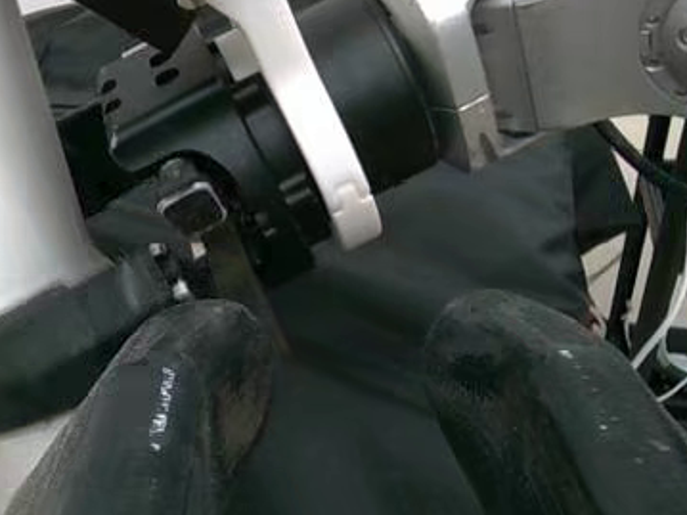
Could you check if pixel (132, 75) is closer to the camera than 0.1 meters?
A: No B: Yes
A
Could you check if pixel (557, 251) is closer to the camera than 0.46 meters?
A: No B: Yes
B
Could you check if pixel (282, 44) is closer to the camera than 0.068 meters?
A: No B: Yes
A
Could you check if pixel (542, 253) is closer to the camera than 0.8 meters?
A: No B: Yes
B
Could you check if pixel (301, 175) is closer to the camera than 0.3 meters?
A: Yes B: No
A
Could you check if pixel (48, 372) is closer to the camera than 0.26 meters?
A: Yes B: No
A
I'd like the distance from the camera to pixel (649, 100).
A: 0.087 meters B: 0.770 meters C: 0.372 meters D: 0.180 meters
D
